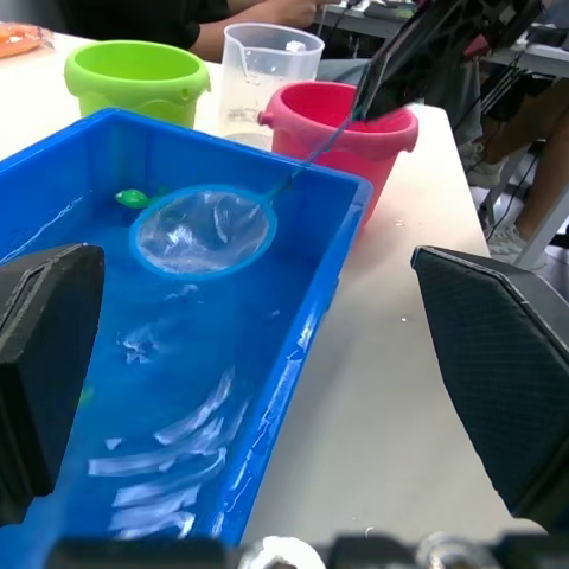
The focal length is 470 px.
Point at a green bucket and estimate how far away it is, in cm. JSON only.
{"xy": [104, 83], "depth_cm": 36.7}
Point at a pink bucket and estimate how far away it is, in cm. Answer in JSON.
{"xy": [365, 159], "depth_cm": 32.4}
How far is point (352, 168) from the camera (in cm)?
32.9
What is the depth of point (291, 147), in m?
0.320
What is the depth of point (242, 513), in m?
0.131
